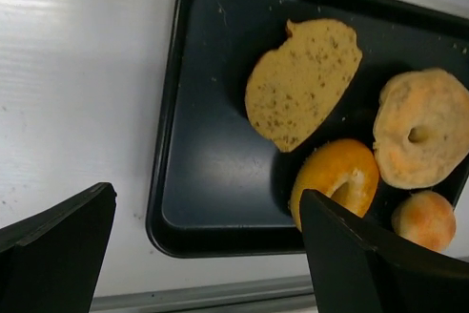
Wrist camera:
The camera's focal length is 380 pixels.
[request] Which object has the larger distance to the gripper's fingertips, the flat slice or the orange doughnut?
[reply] orange doughnut
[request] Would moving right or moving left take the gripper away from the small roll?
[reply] left
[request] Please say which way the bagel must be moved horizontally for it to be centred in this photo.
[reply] left
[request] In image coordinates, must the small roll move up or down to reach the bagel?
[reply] up
